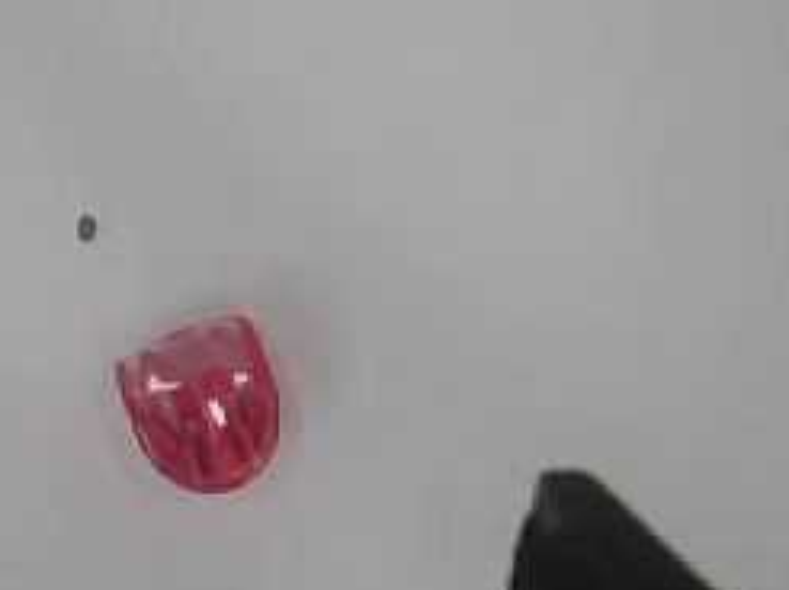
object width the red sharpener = 37 mm.
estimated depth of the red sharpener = 381 mm.
